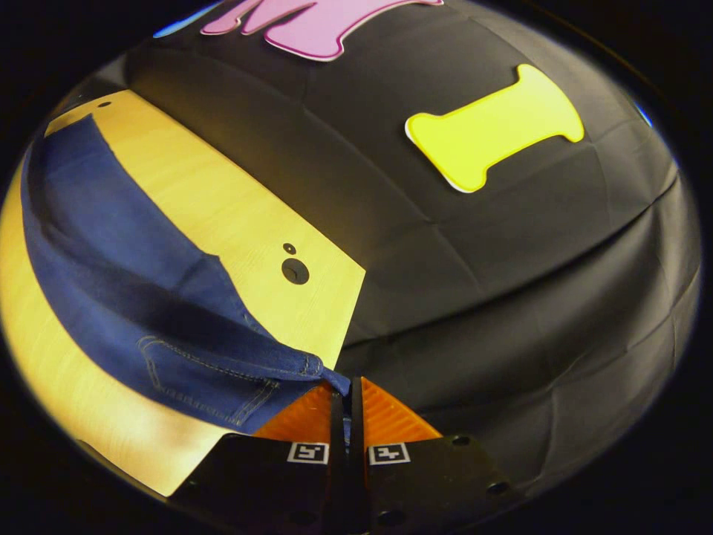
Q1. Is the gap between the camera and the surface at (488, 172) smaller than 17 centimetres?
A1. no

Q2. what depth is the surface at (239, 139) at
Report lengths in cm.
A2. 33.2 centimetres

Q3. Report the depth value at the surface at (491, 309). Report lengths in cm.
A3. 45.4 centimetres

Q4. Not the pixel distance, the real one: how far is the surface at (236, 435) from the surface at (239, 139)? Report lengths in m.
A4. 0.464 metres

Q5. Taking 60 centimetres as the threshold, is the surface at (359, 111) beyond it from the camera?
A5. no

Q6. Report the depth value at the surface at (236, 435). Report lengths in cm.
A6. 5.6 centimetres

